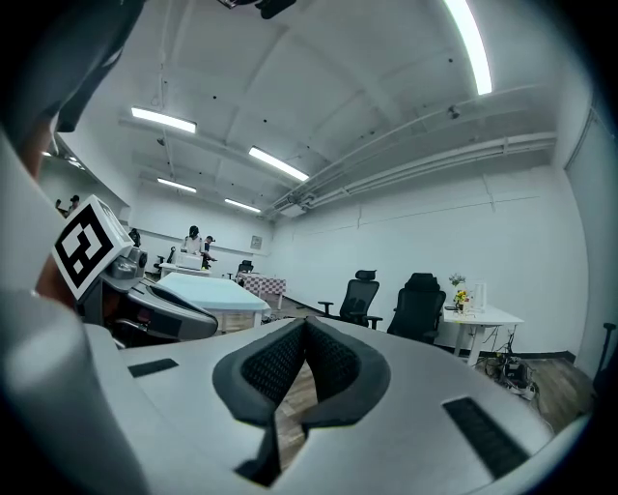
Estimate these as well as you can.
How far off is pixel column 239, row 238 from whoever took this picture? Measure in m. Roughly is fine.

Approx. 5.3 m.

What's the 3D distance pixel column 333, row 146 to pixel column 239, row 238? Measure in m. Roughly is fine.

Approx. 4.4 m.

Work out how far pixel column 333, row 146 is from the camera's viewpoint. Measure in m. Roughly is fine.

Approx. 2.8 m.

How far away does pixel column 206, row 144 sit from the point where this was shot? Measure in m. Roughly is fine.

Approx. 2.5 m.

